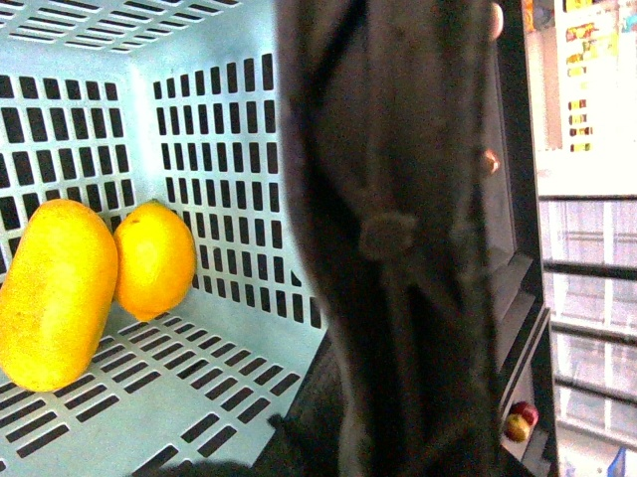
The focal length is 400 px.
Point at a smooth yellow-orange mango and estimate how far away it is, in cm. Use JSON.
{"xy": [56, 293], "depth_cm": 25.0}
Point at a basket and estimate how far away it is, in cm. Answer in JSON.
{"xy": [135, 101], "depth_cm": 30.2}
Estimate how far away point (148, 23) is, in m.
0.24
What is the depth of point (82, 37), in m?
0.25
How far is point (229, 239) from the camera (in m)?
0.30
